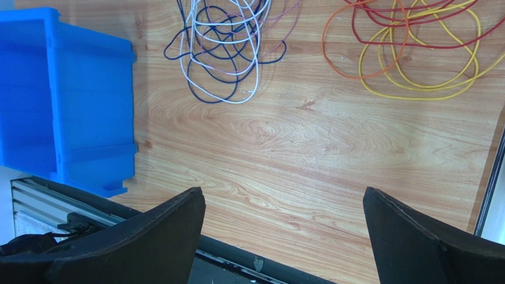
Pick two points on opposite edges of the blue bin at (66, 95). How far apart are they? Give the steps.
True size ≈ 19.4 cm
Opposite edges: (68, 24), (68, 184)
Apparent size = 184 - 24 = 160 px
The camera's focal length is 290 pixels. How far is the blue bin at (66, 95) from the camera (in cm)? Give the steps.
Depth = focal length · true size / apparent size = 290 · 19.4 / 160 = 35.2 cm
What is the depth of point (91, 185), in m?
0.395
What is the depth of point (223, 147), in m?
0.385
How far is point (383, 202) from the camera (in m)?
0.118
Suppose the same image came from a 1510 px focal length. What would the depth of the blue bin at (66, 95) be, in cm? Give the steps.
Depth = focal length · true size / apparent size = 1510 · 19.4 / 160 = 183.1 cm
